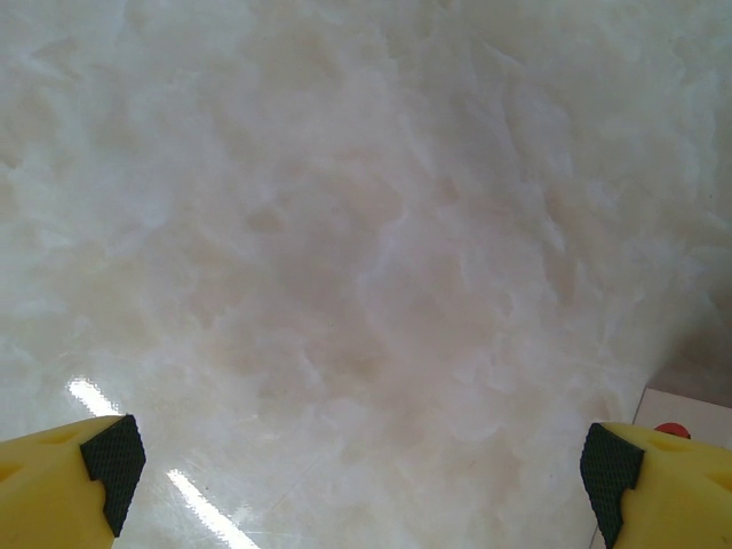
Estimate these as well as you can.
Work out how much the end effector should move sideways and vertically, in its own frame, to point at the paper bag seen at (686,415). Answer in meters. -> 0.132 m right, 0.057 m down.
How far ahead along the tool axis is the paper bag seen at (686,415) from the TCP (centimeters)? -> 6.9 cm.
